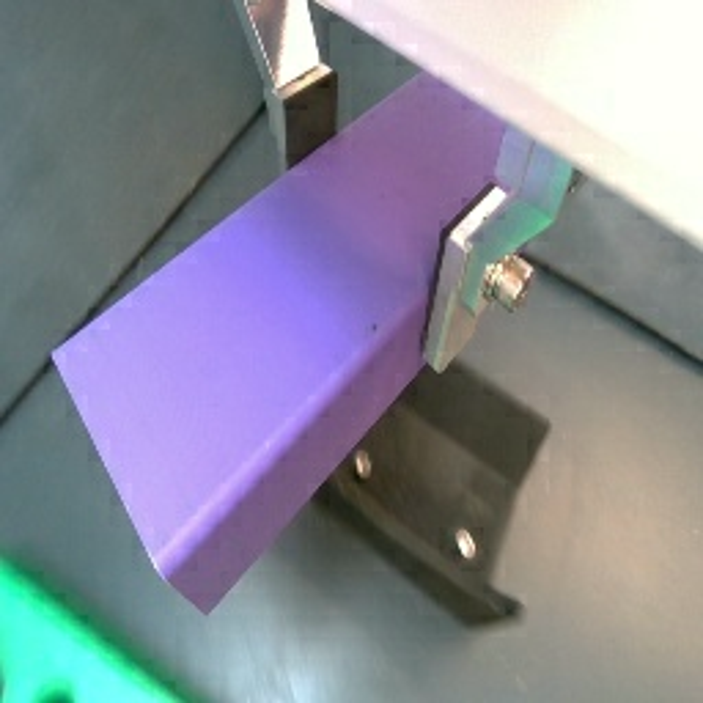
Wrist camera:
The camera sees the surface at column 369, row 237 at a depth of 6 inches.
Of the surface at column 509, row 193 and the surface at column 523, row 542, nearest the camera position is the surface at column 509, row 193.
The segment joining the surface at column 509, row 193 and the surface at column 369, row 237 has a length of 2 inches.
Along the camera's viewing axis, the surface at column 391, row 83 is 15 inches out.
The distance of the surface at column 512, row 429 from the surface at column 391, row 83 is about 10 inches.
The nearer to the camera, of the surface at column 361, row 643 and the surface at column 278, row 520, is the surface at column 278, row 520.
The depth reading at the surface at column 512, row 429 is 11 inches.
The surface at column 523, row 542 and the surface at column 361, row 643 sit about 5 inches from each other.
